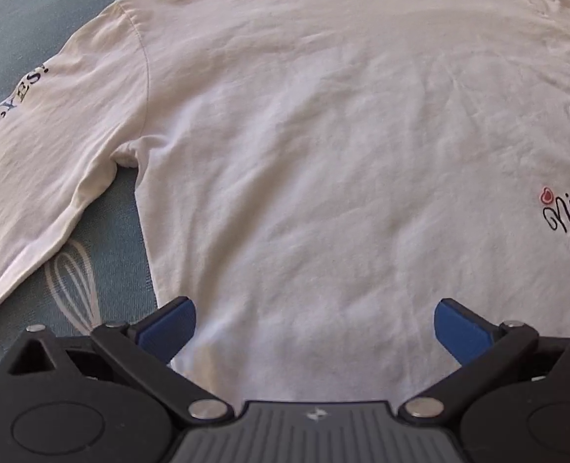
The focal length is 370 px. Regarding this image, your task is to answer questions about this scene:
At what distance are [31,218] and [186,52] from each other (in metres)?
0.146

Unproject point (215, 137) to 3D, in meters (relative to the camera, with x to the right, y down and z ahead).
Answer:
(-0.039, -0.052, 0.197)

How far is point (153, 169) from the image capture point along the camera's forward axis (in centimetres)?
18.5

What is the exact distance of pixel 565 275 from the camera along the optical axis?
0.172 meters

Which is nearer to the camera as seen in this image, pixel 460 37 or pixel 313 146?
pixel 313 146

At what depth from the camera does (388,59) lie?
23.1 centimetres

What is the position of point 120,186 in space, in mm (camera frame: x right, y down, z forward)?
(-90, -24, 185)

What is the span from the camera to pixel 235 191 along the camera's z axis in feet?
0.602

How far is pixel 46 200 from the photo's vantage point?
175 mm

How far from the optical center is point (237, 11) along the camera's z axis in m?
0.247

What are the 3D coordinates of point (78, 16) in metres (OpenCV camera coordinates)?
(-0.186, -0.183, 0.244)

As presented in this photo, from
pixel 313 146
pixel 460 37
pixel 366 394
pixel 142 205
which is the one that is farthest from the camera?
pixel 460 37

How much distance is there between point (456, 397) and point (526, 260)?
0.506 feet

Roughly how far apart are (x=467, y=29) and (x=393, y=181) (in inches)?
7.24

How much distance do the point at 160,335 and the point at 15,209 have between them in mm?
138

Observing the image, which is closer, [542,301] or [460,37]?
[542,301]

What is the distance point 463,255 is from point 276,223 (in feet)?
0.325

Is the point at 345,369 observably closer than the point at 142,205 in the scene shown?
Yes

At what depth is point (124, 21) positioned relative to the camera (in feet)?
0.757

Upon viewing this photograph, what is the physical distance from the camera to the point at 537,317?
0.163m

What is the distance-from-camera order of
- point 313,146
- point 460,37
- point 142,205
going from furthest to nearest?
point 460,37, point 313,146, point 142,205

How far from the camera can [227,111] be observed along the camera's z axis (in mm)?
206

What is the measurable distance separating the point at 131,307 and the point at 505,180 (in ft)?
0.725
